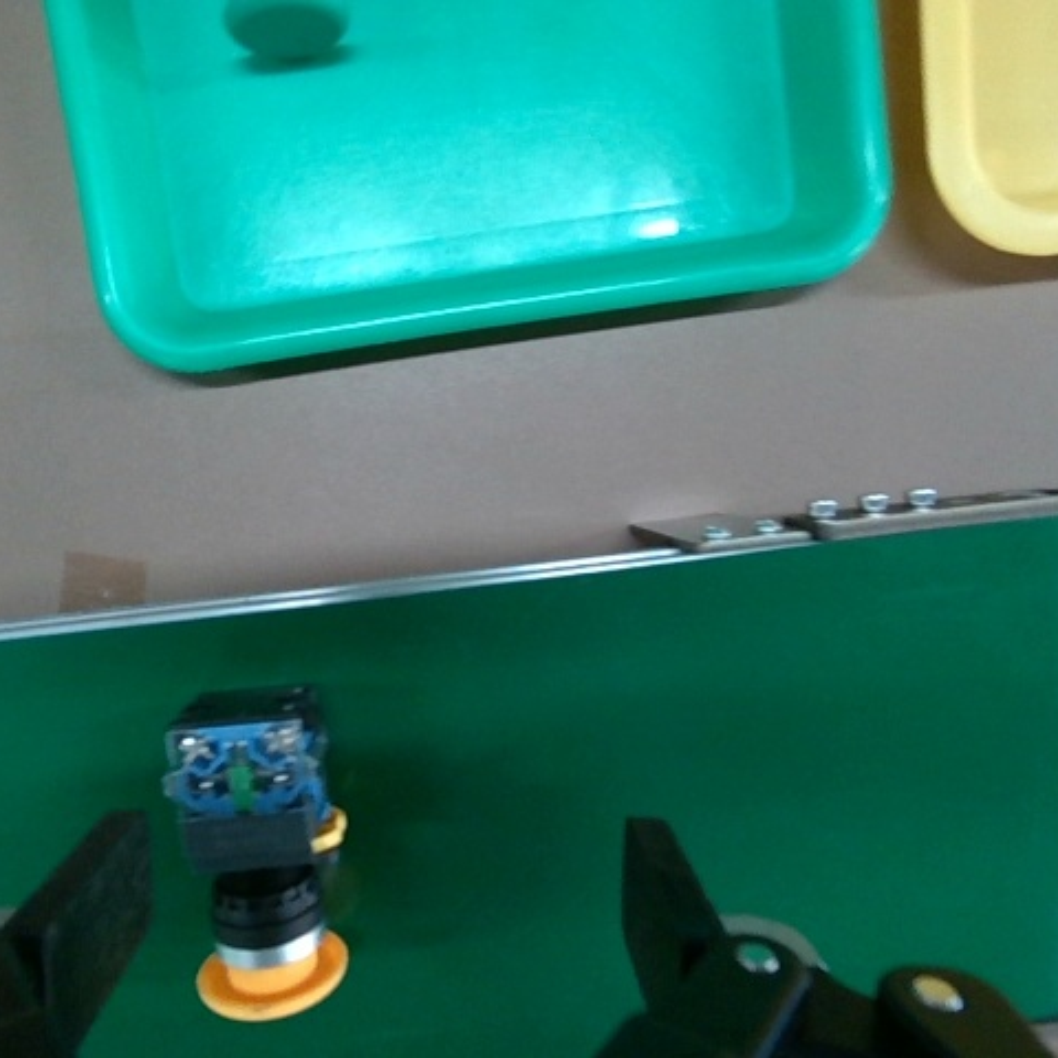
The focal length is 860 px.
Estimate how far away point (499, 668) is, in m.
0.234
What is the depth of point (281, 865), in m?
0.198
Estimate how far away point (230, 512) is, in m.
0.297
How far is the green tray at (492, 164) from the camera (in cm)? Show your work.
True size ≈ 25.2 cm
Edge pixels: (80, 186), (889, 186)
Size in pixels = 889 - 80 = 809 px
Depth = focal length × true size / size in pixels = 860 × 25.2 / 809 = 26.8 cm
